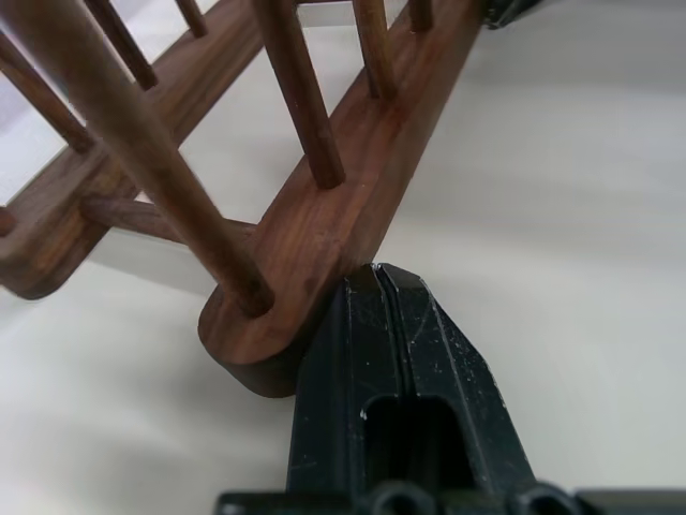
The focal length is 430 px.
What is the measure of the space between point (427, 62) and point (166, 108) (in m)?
0.104

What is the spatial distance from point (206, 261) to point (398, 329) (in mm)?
35

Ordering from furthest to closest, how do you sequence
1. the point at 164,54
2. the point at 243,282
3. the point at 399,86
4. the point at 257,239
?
the point at 164,54 → the point at 399,86 → the point at 257,239 → the point at 243,282

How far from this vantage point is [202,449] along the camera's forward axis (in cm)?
8.7

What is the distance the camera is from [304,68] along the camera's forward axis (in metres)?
0.084

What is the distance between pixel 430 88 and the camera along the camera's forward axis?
0.415 feet

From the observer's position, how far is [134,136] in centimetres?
6.4

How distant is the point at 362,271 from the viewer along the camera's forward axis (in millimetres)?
85

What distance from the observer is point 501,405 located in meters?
0.061

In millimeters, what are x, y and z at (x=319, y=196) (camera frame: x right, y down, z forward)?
(-5, -16, 105)

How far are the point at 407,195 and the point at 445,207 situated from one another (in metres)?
0.011

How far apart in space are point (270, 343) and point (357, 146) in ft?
0.196

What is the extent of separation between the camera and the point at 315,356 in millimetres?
67

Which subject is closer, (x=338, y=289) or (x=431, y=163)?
(x=338, y=289)

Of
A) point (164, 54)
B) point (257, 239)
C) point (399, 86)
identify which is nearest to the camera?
point (257, 239)

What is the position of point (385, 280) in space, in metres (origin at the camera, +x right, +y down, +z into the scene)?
(0.008, 0.004, 0.082)

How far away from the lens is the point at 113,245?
147mm

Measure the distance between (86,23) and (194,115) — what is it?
0.127 metres

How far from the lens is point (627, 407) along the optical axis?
78 mm

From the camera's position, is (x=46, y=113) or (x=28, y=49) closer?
(x=28, y=49)

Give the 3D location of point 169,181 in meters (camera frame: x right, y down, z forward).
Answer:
(-0.027, -0.012, 0.066)

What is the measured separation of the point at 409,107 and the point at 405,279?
2.42 inches

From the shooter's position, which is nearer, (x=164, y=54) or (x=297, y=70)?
(x=297, y=70)
